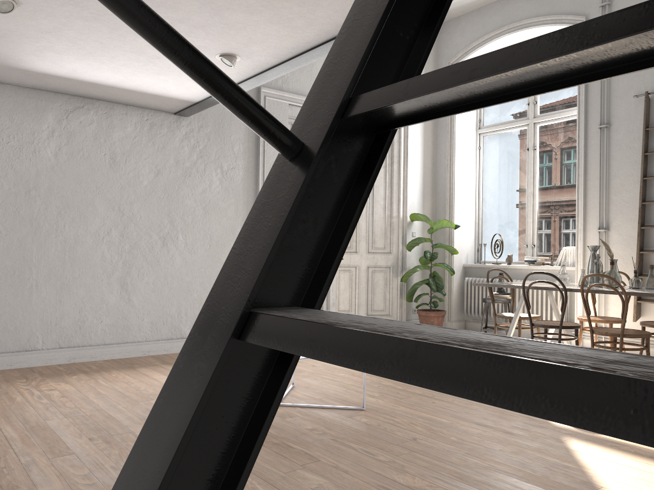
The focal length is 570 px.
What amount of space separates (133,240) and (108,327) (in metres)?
0.87

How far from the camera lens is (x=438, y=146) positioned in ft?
27.0

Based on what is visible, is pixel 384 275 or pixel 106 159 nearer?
pixel 106 159

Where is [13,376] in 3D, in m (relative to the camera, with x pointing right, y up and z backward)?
(-2.56, -1.03, -4.61)

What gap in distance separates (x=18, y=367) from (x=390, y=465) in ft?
12.1

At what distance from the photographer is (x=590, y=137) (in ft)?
21.1

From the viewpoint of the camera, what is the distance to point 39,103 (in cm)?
505

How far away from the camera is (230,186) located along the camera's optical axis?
622 centimetres

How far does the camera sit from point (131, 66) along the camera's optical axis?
4.36 meters

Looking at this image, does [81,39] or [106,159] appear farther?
[106,159]

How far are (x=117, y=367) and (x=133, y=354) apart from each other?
0.53 metres

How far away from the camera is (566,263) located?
6929 millimetres

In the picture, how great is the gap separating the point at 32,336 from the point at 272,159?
309 cm

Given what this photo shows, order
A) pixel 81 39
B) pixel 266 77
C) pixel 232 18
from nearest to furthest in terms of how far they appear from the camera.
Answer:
pixel 232 18 → pixel 81 39 → pixel 266 77

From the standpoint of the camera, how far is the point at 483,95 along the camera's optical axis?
20.0 inches

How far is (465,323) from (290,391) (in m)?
4.44

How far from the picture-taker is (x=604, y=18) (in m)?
0.37

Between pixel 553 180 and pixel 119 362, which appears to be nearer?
pixel 119 362

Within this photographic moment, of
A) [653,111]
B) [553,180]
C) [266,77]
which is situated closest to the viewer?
[266,77]

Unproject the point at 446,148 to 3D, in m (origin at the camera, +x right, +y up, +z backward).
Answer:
(1.71, 1.44, -8.09)

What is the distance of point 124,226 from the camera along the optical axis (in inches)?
217

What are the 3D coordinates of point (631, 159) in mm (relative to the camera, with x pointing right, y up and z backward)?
(3268, 966, -6070)

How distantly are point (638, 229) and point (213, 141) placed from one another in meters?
4.57
